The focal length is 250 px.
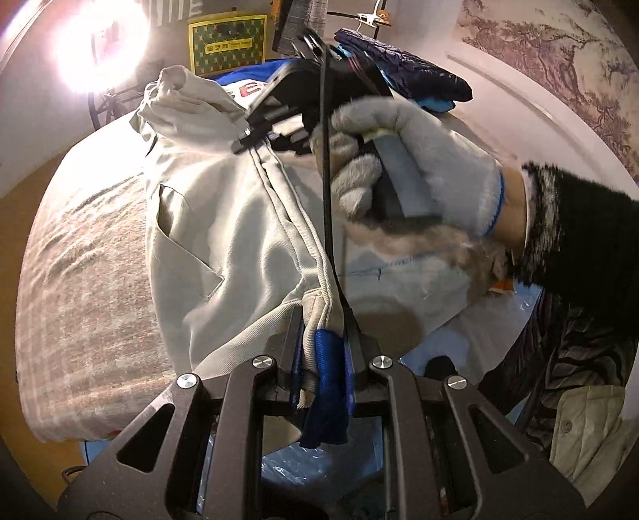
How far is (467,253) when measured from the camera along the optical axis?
24.6cm

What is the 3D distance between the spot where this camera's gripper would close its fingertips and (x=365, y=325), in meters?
0.073

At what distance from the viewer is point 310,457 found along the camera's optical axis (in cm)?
36.2

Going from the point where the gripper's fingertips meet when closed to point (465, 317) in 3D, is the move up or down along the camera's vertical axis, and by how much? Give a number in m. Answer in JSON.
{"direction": "down", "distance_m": 0.129}

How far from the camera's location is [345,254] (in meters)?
0.218

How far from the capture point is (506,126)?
859mm

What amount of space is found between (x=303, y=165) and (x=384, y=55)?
443 millimetres

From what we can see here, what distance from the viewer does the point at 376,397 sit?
67 millimetres

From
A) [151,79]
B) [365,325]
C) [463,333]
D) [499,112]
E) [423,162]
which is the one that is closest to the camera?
[423,162]

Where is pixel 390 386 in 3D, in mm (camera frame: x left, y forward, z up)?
(-22, 67, -41)

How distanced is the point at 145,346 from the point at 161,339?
1.8cm

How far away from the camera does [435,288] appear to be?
0.729ft

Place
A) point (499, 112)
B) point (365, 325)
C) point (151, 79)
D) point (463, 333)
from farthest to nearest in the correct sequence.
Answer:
point (499, 112) > point (151, 79) > point (463, 333) > point (365, 325)

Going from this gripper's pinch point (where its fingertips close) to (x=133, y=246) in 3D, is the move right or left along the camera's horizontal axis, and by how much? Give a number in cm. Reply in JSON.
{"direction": "left", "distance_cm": 19.9}

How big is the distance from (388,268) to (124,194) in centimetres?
34.5

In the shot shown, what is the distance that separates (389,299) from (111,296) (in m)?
0.265

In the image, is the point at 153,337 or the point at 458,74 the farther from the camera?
the point at 458,74

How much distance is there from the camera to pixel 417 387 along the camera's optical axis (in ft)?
0.217

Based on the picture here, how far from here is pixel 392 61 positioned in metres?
0.428

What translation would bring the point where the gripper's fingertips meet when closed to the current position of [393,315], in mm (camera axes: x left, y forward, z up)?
(-62, 70, -15)

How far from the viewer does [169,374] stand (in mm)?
152

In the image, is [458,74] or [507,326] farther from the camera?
[458,74]

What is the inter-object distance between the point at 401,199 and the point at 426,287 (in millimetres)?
103

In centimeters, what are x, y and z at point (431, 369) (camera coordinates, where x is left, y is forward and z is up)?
(-24.9, 47.4, -25.5)

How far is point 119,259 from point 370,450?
52.0cm

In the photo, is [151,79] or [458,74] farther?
[458,74]

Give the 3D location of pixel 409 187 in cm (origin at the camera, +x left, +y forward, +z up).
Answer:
(-6.1, 15.7, 4.7)
